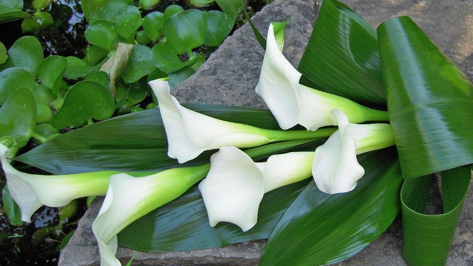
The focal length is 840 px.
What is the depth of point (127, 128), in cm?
71.5
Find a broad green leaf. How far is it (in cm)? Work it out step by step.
Location: (130, 142)
Opposite edges: (17, 159), (271, 115)
Size in the image = √((271 − 17)² + (159 − 115)²) = 258 px
Actual size ≈ 21.9 cm
Distance = focal length × actual size ÷ size in the image = 840 × 21.9 ÷ 258 = 71.3 cm
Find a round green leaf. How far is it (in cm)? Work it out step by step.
Location: (84, 105)
Opposite edges: (51, 122), (110, 92)
Size in the image = √((110 − 51)² + (122 − 92)²) = 66 px
Actual size ≈ 6.6 cm
Distance = focal length × actual size ÷ size in the image = 840 × 6.6 ÷ 66 = 84.0 cm
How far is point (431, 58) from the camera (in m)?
0.676
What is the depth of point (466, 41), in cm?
87.8
